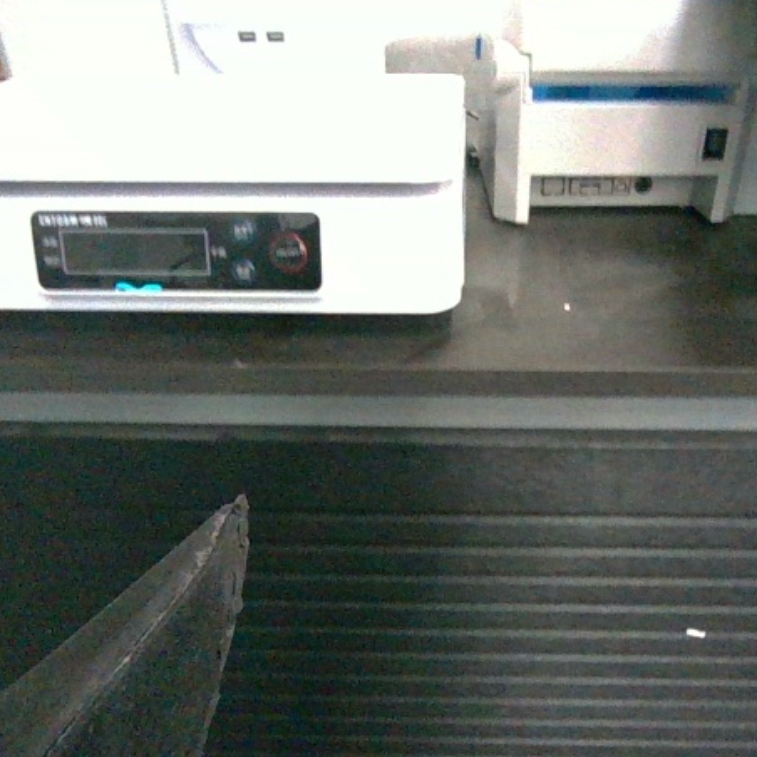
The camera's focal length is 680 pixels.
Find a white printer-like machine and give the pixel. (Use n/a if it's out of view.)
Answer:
[627, 104]
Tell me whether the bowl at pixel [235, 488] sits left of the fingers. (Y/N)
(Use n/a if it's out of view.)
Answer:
n/a
